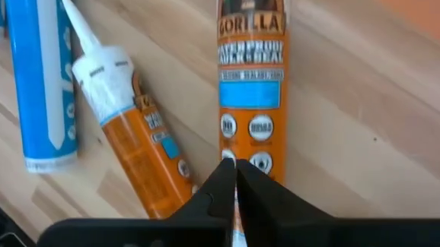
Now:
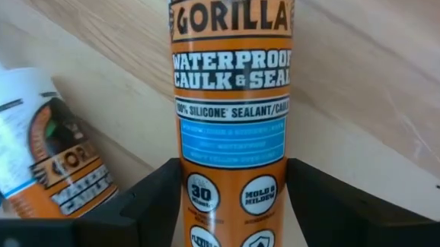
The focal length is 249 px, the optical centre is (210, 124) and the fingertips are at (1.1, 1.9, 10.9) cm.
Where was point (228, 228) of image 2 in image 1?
[240, 147]
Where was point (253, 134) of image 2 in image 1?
[258, 89]
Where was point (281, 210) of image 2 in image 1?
[279, 145]
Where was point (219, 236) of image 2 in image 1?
[235, 153]
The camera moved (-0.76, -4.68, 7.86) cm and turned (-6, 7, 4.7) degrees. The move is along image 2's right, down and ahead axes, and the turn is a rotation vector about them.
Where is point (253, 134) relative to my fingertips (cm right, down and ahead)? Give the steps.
Match in image 1: (258, 89)
Lens distortion: small
Without the rotation = (258, 89) rotated by (6, -7, -4.7) degrees = (224, 60)
Parallax in y = 60 - 134 = -74 px
Pixels from centre = 60 - 124 = -64 px
Depth = (focal length · move down - pixels from centre · move ahead) / parallax = (249 · (-4.68) - (-64) · 7.86) / (-74) = (-1165.32 - (-503.04)) / (-74) = -662.28 / (-74) = 8.9 cm
Right of the camera = (x - centre x) · depth / focal length = (253 - 210) · 8.9 / 249 = 1.5 cm
Down from the camera = (y - centre y) · depth / focal length = (134 - 124) · 8.9 / 249 = 0.4 cm
From the fingertips = (right, down, depth) - fingertips = (1.5, 0.4, 8.9) - (1.1, 1.9, 10.9) = (0.4, -1.5, -2.0) cm
Between the fingers? no
